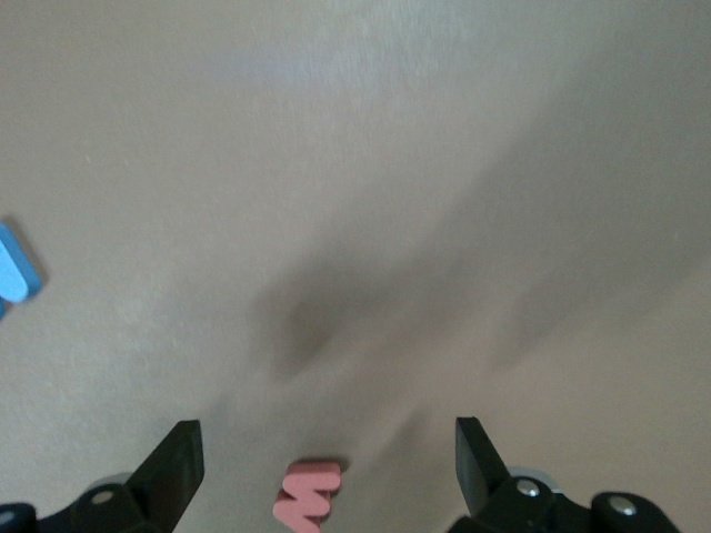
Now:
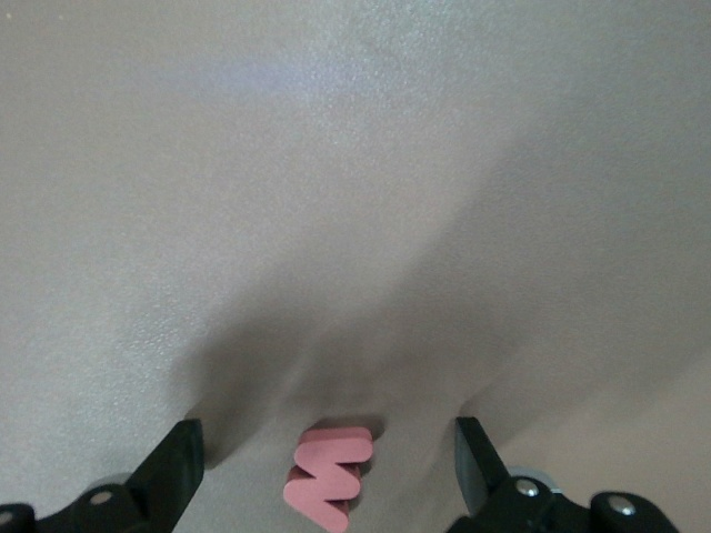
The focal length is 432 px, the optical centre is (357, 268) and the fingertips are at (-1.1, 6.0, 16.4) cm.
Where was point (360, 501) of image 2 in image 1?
[329, 518]
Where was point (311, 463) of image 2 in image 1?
[295, 489]
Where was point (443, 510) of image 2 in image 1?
[405, 527]
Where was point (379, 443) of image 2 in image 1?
[345, 476]
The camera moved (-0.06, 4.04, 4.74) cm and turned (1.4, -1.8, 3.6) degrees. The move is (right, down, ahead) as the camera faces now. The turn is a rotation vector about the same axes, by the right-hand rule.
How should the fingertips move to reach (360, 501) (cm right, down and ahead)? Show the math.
Same point in image 1: (329, 518)
Lens distortion: small
Without the rotation = (329, 518) rotated by (-1.4, 1.8, -3.6) degrees = (359, 533)
Parallax in y = 533 - 501 = 32 px
Pixels from centre = 533 - 268 = 265 px
Depth = (focal length × move down - pixels from centre × move ahead) / parallax = (432 × 4.04 - 265 × 4.74) / 32 = (1745.28 - 1256.1) / 32 = 489.18 / 32 = 15.3 cm
Right of the camera = (x - centre x) × depth / focal length = (360 - 357) × 15.3 / 432 = 0.1 cm
Down from the camera = (y - centre y) × depth / focal length = (501 - 268) × 15.3 / 432 = 8.3 cm
Offset = (right, down, depth) - fingertips = (0.1, 8.3, 15.3) - (-1.1, 6.0, 16.4) = (1.2, 2.3, -1.1) cm
If I closed now, would that point be between the fingertips? no
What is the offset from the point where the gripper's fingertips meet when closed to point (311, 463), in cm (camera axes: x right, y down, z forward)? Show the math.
Same point in image 1: (295, 489)
Lens distortion: small
Without the rotation = (295, 489) rotated by (-1.4, 1.8, -3.6) degrees = (323, 505)
Parallax in y = 505 - 463 = 42 px
Pixels from centre = 505 - 268 = 237 px
Depth = (focal length × move down - pixels from centre × move ahead) / parallax = (432 × 4.04 - 237 × 4.74) / 42 = (1745.28 - 1123.38) / 42 = 621.9 / 42 = 14.8 cm
Right of the camera = (x - centre x) × depth / focal length = (311 - 357) × 14.8 / 432 = -1.6 cm
Down from the camera = (y - centre y) × depth / focal length = (463 - 268) × 14.8 / 432 = 6.7 cm
Offset = (right, down, depth) - fingertips = (-1.6, 6.7, 14.8) - (-1.1, 6.0, 16.4) = (-0.5, 0.7, -1.6) cm
If I closed now, would that point be between the fingertips? yes
